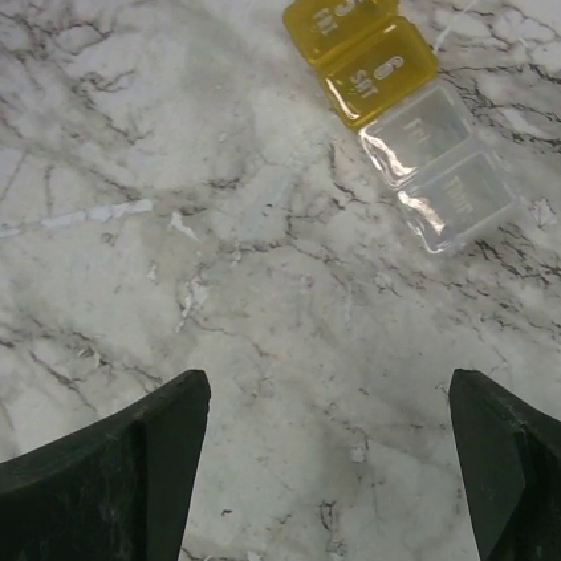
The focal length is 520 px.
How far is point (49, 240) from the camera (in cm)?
25.6
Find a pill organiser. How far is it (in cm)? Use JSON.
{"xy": [372, 60], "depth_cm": 19.5}
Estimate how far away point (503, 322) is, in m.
0.206
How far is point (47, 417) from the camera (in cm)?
25.4
